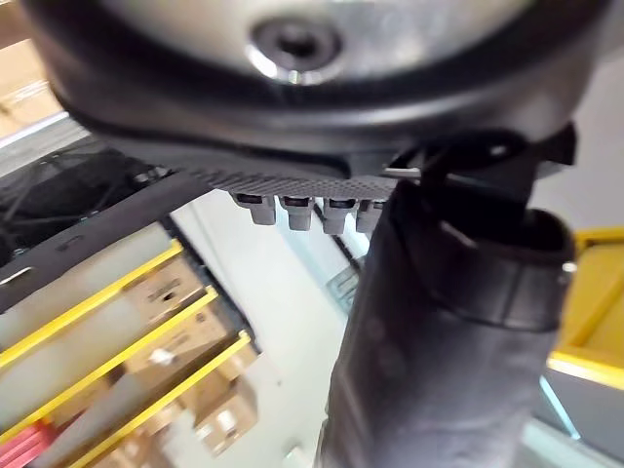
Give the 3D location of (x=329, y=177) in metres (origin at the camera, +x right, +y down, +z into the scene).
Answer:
(0.001, -0.015, 0.062)

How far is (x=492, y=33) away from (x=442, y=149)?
0.017 meters

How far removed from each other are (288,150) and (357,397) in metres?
0.053

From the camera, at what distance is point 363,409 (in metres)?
0.063

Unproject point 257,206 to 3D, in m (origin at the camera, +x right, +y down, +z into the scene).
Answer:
(-0.027, -0.018, 0.118)

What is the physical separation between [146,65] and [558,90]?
62 mm

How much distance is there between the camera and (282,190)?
8.6 cm

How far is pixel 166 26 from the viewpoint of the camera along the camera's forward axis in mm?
41

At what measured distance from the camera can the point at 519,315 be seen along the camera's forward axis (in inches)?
1.70

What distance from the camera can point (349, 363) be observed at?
0.065 meters

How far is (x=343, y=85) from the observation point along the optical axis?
0.044 meters

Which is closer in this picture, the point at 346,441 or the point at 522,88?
the point at 522,88

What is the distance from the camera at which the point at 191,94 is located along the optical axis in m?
0.045

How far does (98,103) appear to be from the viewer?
0.047 metres

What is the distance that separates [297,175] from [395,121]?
0.025 metres

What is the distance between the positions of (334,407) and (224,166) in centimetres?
6.2

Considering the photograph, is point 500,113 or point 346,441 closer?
point 500,113

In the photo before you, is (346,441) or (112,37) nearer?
(112,37)

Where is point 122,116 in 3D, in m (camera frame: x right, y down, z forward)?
(-0.034, -0.022, 0.048)

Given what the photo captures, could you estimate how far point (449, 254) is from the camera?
0.045 metres
